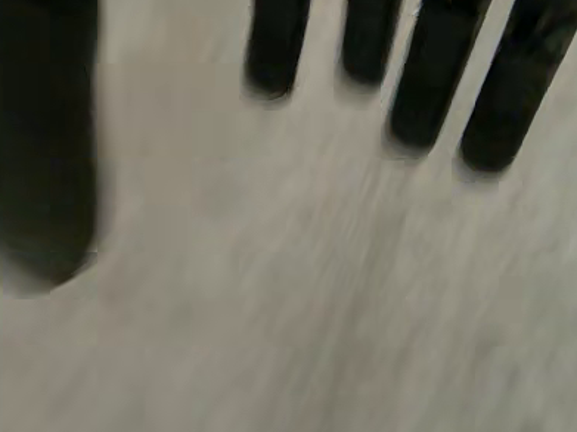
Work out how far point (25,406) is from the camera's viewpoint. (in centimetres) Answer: That's 67.4 cm.
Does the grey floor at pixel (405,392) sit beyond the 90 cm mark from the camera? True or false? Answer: false
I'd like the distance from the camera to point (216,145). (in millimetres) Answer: That's 721 mm.
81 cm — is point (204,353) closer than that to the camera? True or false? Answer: true
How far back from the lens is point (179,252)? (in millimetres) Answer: 685 mm or so.
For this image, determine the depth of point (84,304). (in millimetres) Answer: It's 701 mm away.
